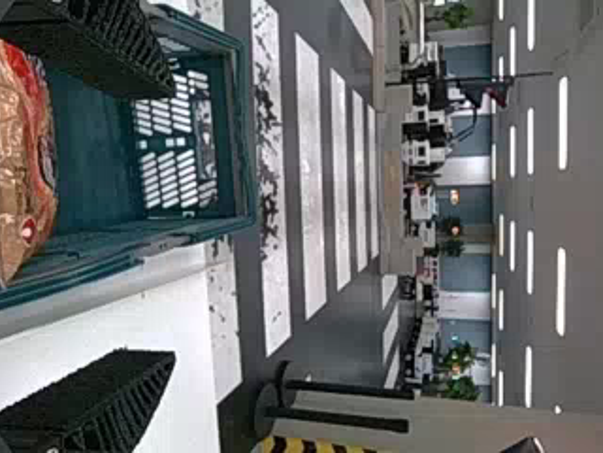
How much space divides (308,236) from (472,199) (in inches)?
425.39

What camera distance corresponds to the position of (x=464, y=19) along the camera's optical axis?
1243.3 centimetres

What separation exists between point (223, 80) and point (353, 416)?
7.458 feet

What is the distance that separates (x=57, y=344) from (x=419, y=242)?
27.391 ft

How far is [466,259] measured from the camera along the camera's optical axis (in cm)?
1291.8

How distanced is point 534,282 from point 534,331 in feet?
3.040

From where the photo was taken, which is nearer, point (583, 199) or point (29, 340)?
point (29, 340)

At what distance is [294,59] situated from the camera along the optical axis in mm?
3093

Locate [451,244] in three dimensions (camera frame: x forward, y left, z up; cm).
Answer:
(1302.5, -490.7, -58.4)

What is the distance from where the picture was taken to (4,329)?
0.365 metres

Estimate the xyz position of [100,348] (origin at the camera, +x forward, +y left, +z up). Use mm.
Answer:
(479, 226, -138)

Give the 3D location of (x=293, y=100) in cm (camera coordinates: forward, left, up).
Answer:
(304.1, 5.6, 93.2)

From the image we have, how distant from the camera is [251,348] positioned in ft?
7.999

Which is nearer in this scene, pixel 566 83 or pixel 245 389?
pixel 245 389

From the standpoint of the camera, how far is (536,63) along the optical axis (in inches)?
278.45

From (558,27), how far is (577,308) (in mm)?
4061

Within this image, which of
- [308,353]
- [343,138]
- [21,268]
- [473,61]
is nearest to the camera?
[21,268]

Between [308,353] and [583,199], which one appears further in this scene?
[583,199]

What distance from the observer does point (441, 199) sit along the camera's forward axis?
42.939 ft

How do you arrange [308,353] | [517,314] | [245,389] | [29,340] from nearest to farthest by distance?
[29,340] < [245,389] < [308,353] < [517,314]

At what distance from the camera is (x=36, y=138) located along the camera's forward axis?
25.9 centimetres

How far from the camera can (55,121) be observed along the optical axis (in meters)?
0.423

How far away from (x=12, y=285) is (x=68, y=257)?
0.061 metres
